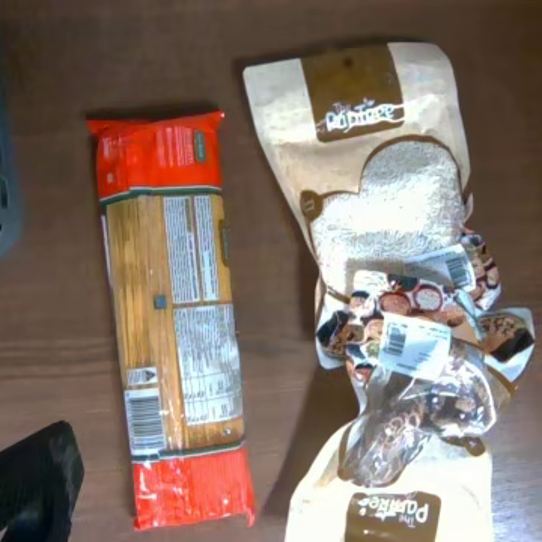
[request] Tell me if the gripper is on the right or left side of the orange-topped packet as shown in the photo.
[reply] right
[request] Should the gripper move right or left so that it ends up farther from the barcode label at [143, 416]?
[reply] right
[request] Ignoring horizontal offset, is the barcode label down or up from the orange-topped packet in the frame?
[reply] down
